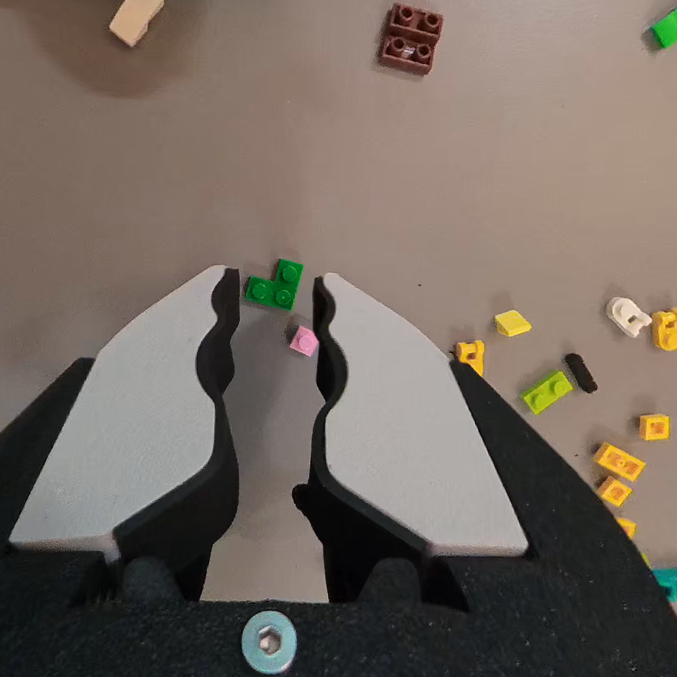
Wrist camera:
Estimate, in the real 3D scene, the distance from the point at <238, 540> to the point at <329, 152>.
144 mm
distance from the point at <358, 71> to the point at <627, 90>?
88 mm
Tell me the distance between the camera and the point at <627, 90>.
166 mm
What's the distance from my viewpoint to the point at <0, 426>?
155 mm
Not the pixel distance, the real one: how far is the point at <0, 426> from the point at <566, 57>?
227 mm
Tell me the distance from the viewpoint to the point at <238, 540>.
180 mm
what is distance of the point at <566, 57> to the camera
160 mm
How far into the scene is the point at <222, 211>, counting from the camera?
152 mm
